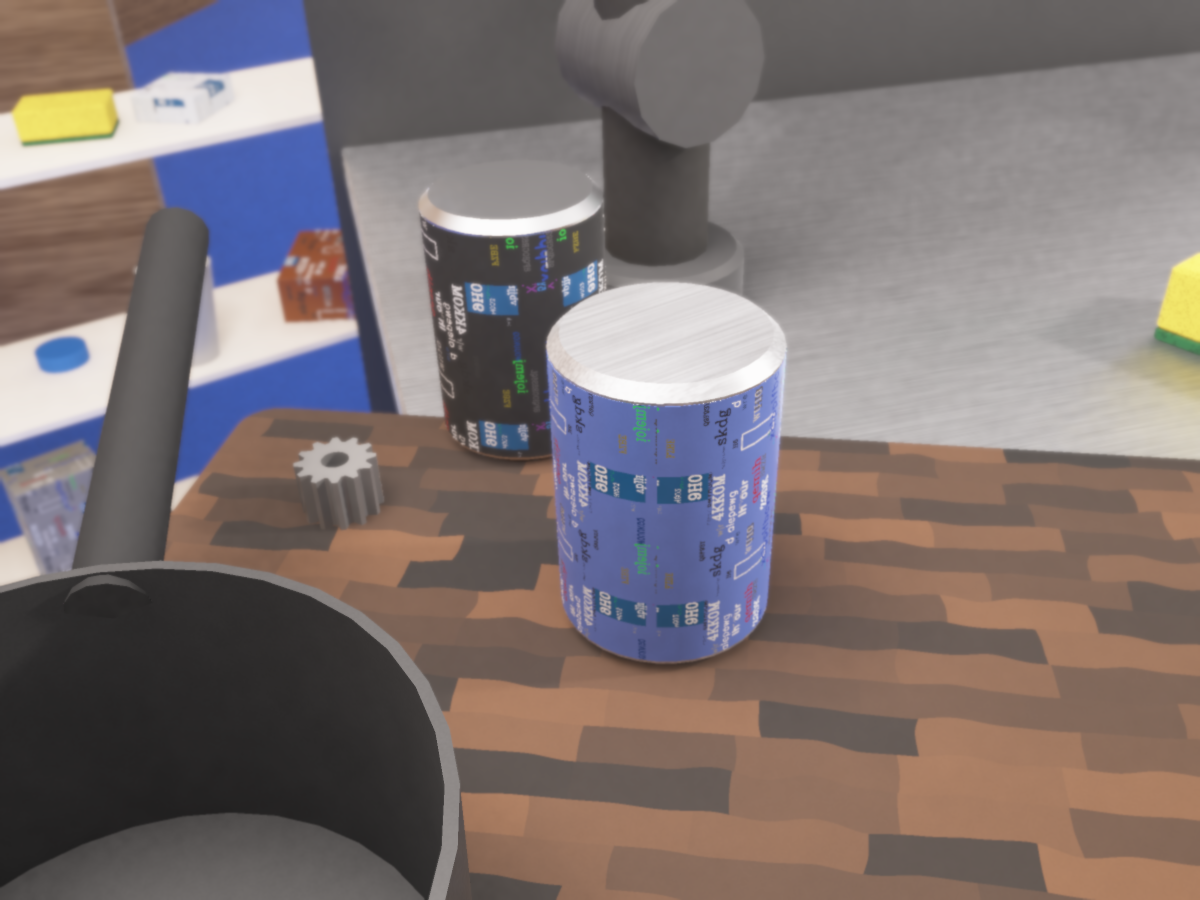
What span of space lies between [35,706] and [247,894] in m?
0.08

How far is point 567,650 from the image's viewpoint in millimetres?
386

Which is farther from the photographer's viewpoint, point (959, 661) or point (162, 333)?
point (959, 661)

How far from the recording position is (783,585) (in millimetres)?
410

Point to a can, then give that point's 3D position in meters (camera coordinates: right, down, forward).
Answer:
(506, 293), at (-0.036, -0.060, 0.432)

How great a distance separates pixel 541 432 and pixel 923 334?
21.8cm

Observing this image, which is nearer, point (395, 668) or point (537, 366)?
point (395, 668)

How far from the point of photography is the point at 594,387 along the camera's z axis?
0.32 m

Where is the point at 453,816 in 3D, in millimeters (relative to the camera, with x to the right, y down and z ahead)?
(-28, 70, 215)

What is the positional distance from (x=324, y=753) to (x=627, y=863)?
9.0 cm

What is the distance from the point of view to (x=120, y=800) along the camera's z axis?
318 millimetres

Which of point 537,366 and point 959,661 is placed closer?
point 959,661

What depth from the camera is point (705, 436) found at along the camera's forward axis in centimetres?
32.4

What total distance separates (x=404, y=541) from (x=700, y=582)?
136 mm

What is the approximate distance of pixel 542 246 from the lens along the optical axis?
42.4 cm

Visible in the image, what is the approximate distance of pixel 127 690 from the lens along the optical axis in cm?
29.9

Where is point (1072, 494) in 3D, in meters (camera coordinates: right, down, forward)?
(0.191, 0.018, 0.451)

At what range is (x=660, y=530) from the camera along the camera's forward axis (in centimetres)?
34.2
